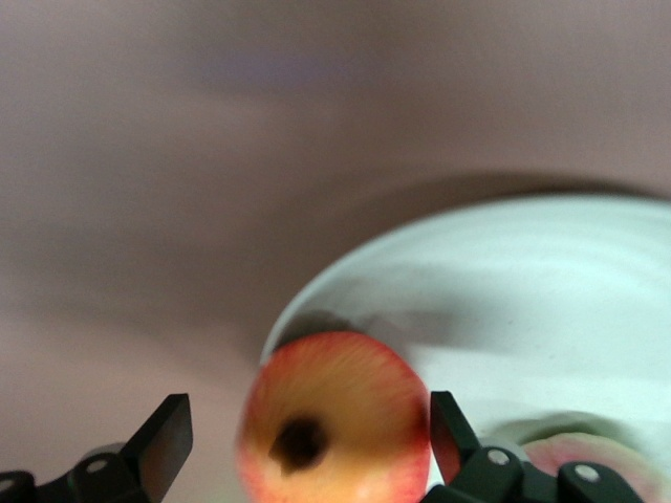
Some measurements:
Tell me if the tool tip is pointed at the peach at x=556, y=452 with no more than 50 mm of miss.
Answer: No.
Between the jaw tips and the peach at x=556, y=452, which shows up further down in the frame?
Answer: The peach at x=556, y=452.
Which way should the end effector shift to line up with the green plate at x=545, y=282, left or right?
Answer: Right.
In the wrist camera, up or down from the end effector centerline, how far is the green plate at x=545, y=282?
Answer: Up by 50 mm.
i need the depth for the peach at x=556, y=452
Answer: Roughly 169 mm.
